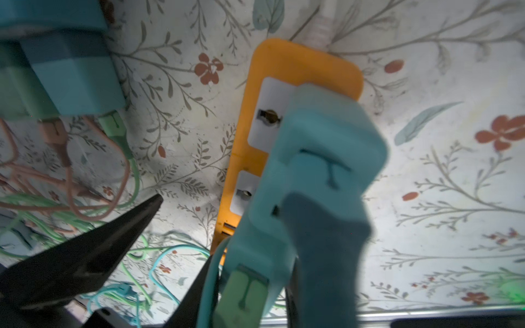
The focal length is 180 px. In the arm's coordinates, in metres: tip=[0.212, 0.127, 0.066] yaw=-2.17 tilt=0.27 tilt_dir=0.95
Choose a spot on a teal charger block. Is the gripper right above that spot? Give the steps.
Teal charger block: at (68, 56)
Spot straight below the gripper: (275, 194)
Gap right in the picture ~ -0.123 m
Gap up in the picture ~ 0.092 m
Picture right, in the arm's axes = (cos(yaw), sin(yaw)) = (cos(-2.17), sin(-2.17)) = (-0.564, -0.826)
Picture up, in the arm's axes = (-sin(yaw), cos(yaw)) = (0.826, -0.564)
Move = gap right * picture right + gap up * picture up = -0.123 * (-0.564, -0.826) + 0.092 * (0.826, -0.564) = (0.145, 0.050) m
Target = tip + move = (0.212, 0.127) + (0.145, 0.050) = (0.357, 0.177) m
Distance to move = sqrt(0.145**2 + 0.050**2) = 0.153 m
Lined up (within 0.02 m)? 0.153 >= 0.02, so no
